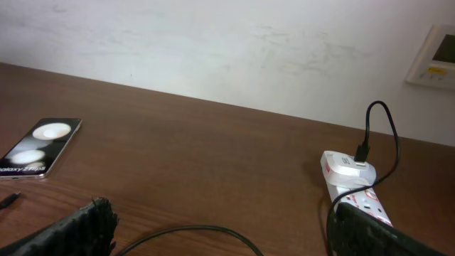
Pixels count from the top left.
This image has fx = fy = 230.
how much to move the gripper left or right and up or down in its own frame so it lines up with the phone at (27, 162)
left: 0.291 m, down: 0.114 m
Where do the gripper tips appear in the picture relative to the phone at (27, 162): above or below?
below
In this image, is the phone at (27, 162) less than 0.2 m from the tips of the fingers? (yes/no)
no
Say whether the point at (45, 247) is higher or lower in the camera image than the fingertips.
lower
